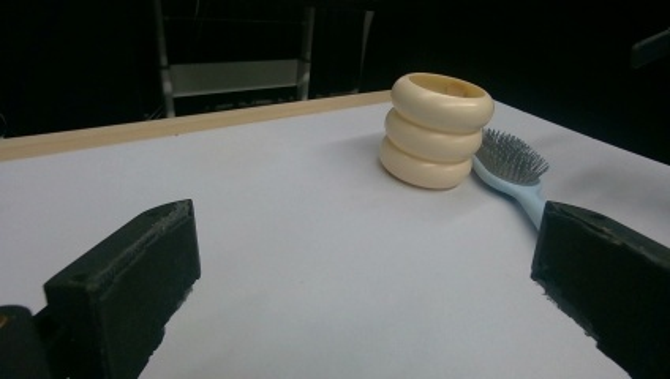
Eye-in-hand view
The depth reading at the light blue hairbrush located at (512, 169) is 38 cm.
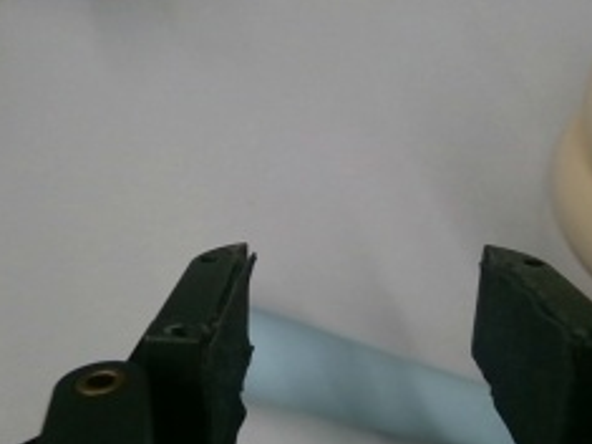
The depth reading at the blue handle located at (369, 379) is 16 cm.
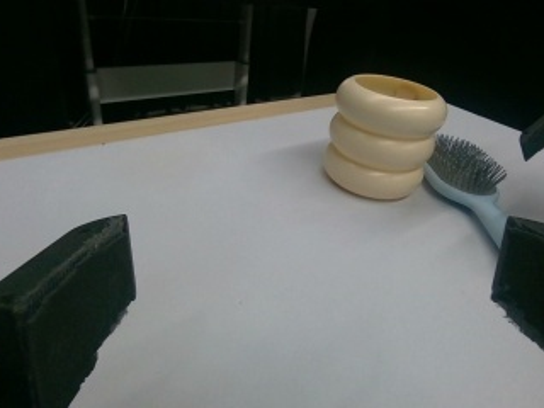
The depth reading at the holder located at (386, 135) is 32 cm.
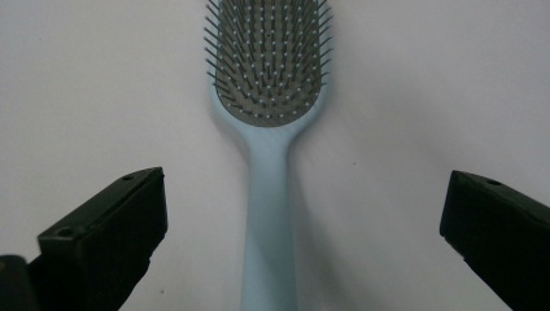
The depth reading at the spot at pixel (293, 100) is 16 cm.
